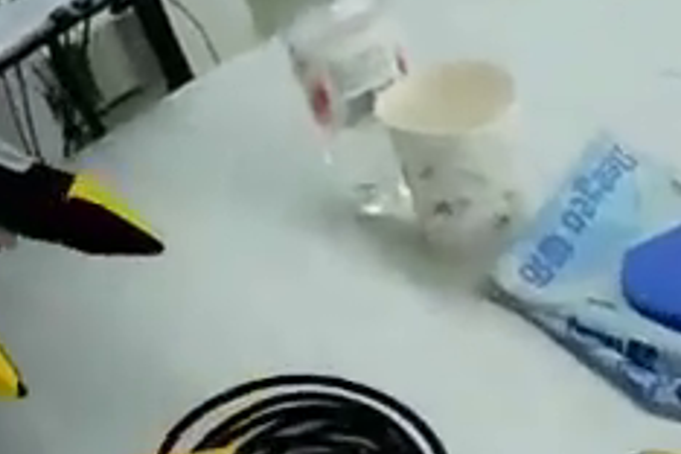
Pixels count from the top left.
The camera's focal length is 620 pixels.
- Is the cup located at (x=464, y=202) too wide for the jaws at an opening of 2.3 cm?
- yep
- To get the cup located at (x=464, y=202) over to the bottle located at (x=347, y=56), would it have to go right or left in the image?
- left
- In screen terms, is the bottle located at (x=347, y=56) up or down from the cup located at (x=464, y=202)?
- up
